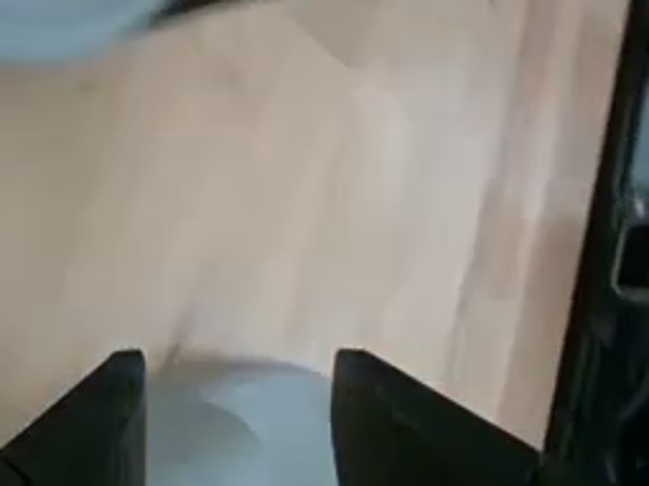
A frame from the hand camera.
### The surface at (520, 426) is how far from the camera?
Depth: 16.8 in.

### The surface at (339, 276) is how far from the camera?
Depth: 13.2 in.

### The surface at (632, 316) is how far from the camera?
Depth: 18.7 in.

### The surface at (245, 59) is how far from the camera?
Depth: 11.8 in.

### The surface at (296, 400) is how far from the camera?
Depth: 11.4 in.

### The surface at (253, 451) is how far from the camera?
Depth: 9.2 in.

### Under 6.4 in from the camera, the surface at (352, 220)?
no

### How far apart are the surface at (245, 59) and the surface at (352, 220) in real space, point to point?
Around 3.2 in.

